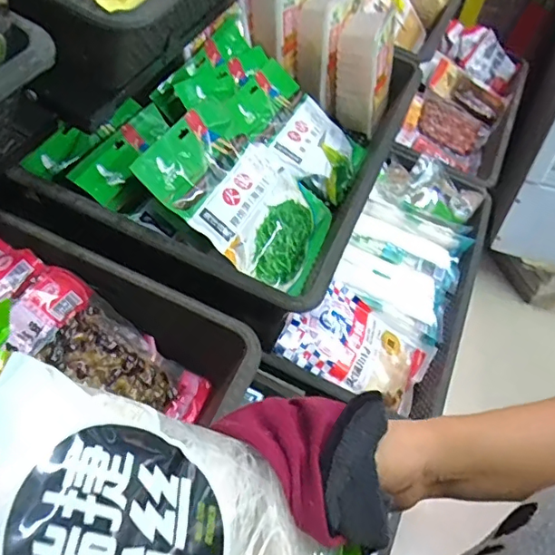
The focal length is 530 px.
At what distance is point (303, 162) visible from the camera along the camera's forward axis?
761mm

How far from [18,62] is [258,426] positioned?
0.30 meters

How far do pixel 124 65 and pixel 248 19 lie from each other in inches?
16.37

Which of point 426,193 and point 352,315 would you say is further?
point 426,193

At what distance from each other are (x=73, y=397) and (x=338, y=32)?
72.1 centimetres

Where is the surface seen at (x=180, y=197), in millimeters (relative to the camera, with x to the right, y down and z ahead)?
(-110, -90, 597)

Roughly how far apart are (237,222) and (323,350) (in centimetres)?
28.5

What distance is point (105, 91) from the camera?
48.2cm

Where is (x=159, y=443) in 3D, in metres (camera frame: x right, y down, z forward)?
(-0.055, 0.077, 0.246)

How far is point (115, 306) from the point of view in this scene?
57.3 cm

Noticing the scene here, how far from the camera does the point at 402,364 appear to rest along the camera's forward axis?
2.826 ft

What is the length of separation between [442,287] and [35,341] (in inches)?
27.75

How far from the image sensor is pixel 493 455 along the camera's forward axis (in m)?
0.35

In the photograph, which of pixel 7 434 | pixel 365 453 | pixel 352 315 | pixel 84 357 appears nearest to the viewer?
pixel 7 434

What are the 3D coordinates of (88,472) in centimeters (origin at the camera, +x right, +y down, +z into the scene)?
(-7.6, 7.9, 21.5)

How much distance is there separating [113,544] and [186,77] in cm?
69.1

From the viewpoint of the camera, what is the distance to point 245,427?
303 mm

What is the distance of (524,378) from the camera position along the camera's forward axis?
1992mm

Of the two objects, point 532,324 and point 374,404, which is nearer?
point 374,404

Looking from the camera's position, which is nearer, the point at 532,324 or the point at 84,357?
the point at 84,357

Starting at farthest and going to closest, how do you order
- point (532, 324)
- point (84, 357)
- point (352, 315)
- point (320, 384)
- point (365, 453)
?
1. point (532, 324)
2. point (352, 315)
3. point (320, 384)
4. point (84, 357)
5. point (365, 453)

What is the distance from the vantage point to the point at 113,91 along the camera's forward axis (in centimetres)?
49.2

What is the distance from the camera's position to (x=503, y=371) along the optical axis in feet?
6.62
